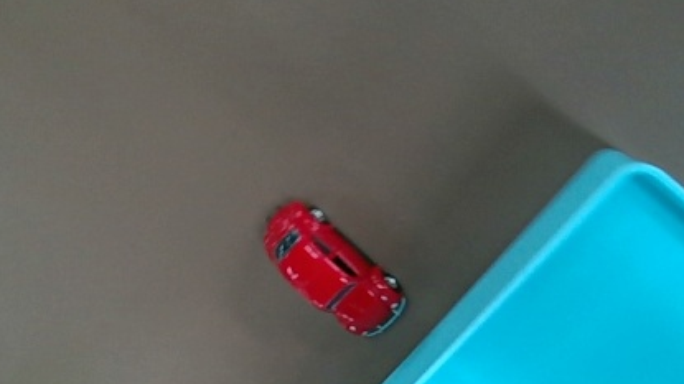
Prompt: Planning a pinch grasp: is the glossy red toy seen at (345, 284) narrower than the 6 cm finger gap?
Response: Yep.

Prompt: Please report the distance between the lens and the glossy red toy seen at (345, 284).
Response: 39.4 cm.

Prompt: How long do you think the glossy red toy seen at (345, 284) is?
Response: 10.2 cm.

